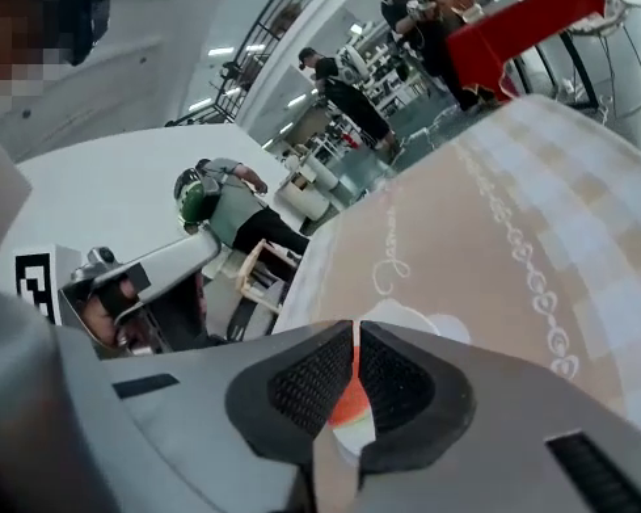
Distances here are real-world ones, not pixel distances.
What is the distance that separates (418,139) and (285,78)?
12.820 feet

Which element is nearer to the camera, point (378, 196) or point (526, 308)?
point (526, 308)

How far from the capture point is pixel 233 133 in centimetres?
288.5

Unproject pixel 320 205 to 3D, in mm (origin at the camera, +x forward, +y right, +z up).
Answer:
(2829, -11, 740)

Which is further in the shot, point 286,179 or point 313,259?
point 286,179

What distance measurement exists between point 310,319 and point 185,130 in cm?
345.2

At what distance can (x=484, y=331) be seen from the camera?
0.131m

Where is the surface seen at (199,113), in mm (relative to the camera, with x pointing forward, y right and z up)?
(4493, -3643, 3861)

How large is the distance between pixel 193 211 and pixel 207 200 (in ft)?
0.417

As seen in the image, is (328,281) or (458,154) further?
(328,281)

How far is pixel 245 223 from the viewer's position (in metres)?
1.451

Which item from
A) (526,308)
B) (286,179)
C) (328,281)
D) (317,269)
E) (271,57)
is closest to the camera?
(526,308)

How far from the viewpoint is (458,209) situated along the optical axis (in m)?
0.210

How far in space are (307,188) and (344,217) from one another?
7.901 ft

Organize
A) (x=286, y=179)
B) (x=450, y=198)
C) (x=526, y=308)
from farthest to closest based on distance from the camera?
(x=286, y=179), (x=450, y=198), (x=526, y=308)

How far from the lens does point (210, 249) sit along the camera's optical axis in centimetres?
16.2

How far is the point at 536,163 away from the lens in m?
0.128

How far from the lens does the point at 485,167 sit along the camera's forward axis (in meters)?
0.194

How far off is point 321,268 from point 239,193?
1.267 meters

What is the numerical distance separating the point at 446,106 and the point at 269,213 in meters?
2.506

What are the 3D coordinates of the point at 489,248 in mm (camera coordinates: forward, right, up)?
(155, 167, 2)

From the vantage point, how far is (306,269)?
19.69 inches

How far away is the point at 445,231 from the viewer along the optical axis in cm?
21.4
